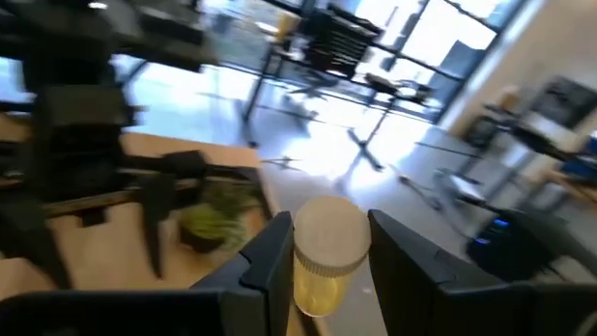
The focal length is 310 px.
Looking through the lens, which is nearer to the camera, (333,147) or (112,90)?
(112,90)

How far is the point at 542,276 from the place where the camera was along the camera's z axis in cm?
238.7

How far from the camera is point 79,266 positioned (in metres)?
0.43

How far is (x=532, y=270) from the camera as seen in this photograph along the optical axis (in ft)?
7.47

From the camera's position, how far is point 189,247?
51.5 centimetres

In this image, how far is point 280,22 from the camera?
7.618 feet

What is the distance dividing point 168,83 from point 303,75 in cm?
156.9

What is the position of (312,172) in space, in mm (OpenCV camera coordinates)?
(122, 38, 2702)

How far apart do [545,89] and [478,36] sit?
3.763ft

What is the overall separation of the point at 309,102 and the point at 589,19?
3.20 meters

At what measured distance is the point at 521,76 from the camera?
3.86 meters

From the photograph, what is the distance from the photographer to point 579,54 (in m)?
3.46

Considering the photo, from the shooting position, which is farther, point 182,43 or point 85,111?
point 182,43

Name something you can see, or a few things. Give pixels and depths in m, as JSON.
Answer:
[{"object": "white cap", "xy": [326, 233], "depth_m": 0.096}, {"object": "yellow medicine bottle", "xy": [321, 256], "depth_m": 0.092}]

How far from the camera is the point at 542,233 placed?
230.3 cm

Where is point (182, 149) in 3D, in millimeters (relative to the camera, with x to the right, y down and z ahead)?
(-274, -44, 738)

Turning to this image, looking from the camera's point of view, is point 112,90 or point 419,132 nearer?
point 112,90

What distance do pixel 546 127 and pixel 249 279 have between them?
154.09 inches
